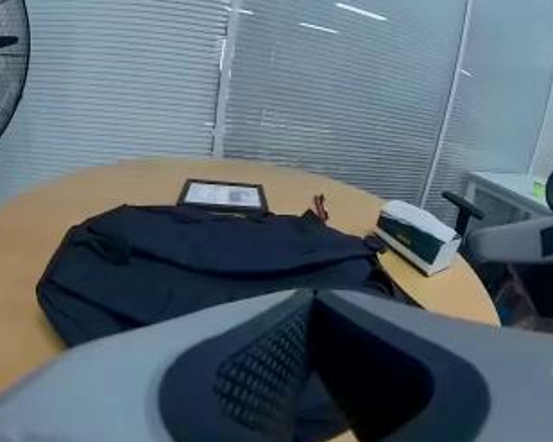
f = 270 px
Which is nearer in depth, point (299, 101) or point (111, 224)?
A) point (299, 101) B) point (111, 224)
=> B) point (111, 224)
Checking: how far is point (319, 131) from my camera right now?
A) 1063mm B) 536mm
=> A) 1063mm
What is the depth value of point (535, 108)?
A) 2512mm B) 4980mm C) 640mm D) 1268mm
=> D) 1268mm
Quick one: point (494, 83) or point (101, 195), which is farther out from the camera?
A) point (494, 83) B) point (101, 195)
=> A) point (494, 83)
